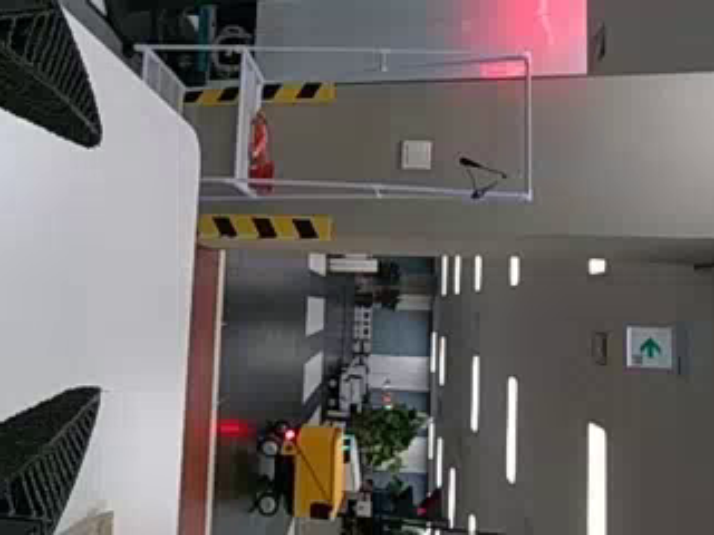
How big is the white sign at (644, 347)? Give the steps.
Real size ≈ 23.2 cm
Endpoints: (628, 347), (672, 347)
Apparent size = 672 - 628 = 44 px
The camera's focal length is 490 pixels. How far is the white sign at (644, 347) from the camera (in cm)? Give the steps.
Depth = focal length * real size / apparent size = 490 * 23.2 / 44 = 258.4 cm
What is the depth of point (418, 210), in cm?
208.6
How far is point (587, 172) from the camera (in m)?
1.963
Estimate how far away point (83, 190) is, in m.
0.380
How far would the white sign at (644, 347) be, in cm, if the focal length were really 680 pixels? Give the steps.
Depth = focal length * real size / apparent size = 680 * 23.2 / 44 = 358.5 cm
